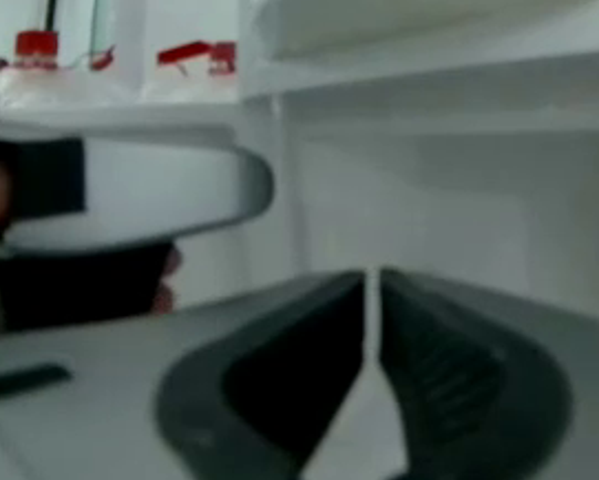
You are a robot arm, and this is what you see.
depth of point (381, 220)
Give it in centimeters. Approximately 32.7 centimeters
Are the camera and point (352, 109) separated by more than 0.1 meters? Yes
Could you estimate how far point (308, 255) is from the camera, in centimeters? Approximately 28.3 centimeters
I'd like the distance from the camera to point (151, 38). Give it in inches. Approximately 21.2 inches
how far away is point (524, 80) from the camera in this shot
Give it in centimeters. Approximately 12.2 centimeters
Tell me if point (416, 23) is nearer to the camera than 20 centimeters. Yes
